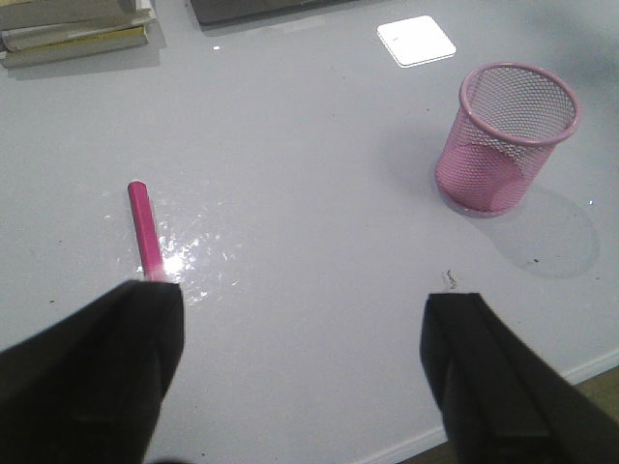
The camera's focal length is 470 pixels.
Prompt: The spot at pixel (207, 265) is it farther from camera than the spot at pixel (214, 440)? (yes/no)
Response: Yes

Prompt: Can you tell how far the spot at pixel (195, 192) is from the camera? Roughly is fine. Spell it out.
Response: Forty-three centimetres

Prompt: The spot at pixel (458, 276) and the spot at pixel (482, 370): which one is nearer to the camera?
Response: The spot at pixel (482, 370)

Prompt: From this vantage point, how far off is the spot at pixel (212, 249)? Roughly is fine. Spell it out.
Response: Forty centimetres

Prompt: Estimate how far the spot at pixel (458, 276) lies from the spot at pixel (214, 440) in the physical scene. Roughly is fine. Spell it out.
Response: Twenty-two centimetres

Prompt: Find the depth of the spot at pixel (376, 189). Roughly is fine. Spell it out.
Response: Forty-four centimetres

